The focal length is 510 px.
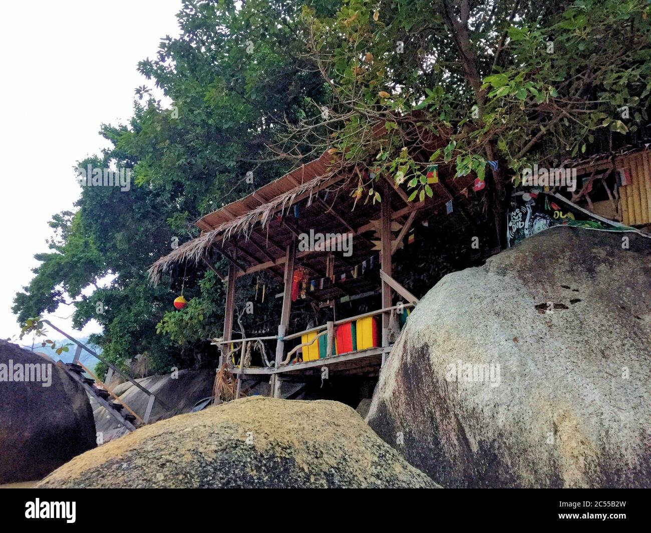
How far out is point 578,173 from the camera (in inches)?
336

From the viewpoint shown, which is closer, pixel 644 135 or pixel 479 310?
pixel 479 310

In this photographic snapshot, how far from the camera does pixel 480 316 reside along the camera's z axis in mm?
6285

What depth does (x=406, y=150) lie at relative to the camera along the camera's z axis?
6668mm

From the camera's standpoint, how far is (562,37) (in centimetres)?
625

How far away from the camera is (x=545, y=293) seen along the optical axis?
6609 millimetres

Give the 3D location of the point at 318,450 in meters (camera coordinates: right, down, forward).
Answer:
(-0.06, 1.56, 4.31)

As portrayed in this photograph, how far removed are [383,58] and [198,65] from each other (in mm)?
8002

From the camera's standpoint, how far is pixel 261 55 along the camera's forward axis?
1358cm

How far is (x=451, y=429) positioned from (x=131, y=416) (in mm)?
9011

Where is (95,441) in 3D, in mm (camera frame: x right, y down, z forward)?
(-5383, 4091, 11922)

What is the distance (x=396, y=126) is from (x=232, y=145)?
7952 millimetres

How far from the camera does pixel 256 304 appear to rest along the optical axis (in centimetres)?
1540

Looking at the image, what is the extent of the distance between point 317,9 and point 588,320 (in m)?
10.1

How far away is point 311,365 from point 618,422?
20.0 feet

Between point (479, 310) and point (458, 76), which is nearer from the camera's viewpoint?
point (479, 310)

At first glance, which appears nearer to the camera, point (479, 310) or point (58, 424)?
point (479, 310)

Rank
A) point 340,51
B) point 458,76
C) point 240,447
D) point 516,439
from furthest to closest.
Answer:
point 458,76 > point 340,51 > point 516,439 > point 240,447

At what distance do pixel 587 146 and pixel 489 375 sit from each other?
18.9 ft

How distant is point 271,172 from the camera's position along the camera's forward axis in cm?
1498

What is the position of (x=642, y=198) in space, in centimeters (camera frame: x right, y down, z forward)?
(490, -106, 787)

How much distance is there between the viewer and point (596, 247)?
23.6 feet

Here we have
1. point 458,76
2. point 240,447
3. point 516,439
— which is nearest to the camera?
point 240,447
